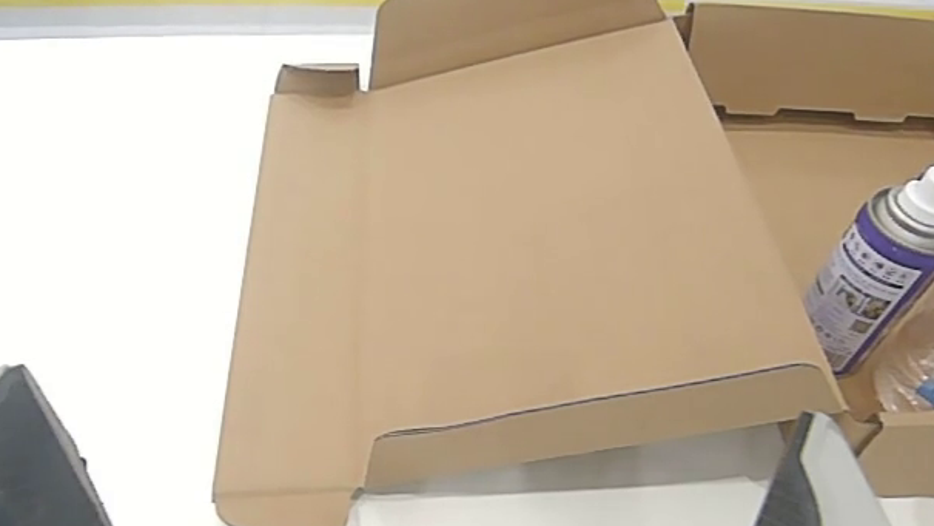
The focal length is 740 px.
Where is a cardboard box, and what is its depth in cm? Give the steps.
Location: (506, 252)
Edge pixels: (240, 296), (736, 172)
Size in the image = √((736 - 240)² + (296 - 172)²) = 511 px
True size ≈ 26.7 cm
Distance from the camera = focal length · true size / size in the image = 740 · 26.7 / 511 = 38.7 cm
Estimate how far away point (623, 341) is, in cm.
33.5
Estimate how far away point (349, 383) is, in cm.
36.1
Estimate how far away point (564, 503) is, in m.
0.337
